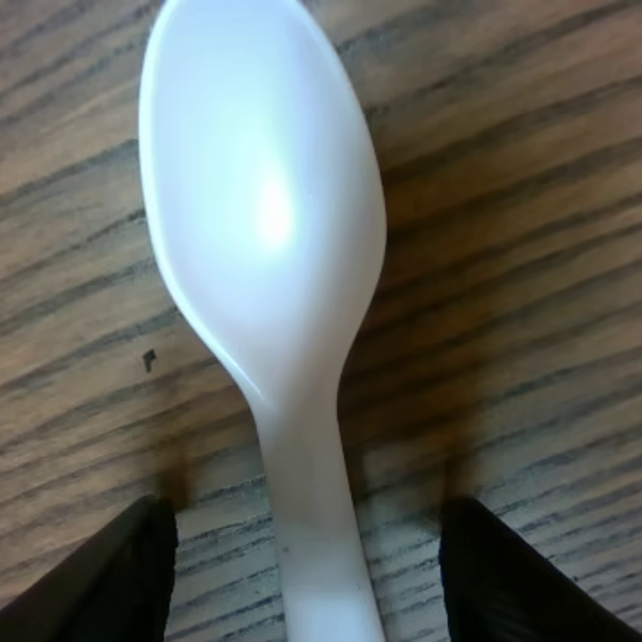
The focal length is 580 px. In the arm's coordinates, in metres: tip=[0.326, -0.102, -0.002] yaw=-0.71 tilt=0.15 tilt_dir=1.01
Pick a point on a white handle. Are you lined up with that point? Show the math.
White handle: at (325, 578)
Spot straight below the gripper: (296, 530)
Gap right in the image ~ 0.004 m
Gap up in the image ~ -0.006 m
Image right, in the arm's axes = (cos(yaw), sin(yaw)) = (cos(-0.71), sin(-0.71)) = (0.758, -0.652)
Image up, in the arm's axes = (-sin(yaw), cos(yaw)) = (0.652, 0.758)
Move = gap right * image right + gap up * image up = 0.004 * (0.758, -0.652) + (-0.006) * (0.652, 0.758) = (-0.001, -0.007) m
New position = tip + move = (0.326, -0.102) + (-0.001, -0.007) = (0.325, -0.109) m
Length of the move = sqrt((-0.001)**2 + (-0.007)**2) = 0.007 m
Lined up (within 0.02 m)? 0.007 < 0.02, so yes
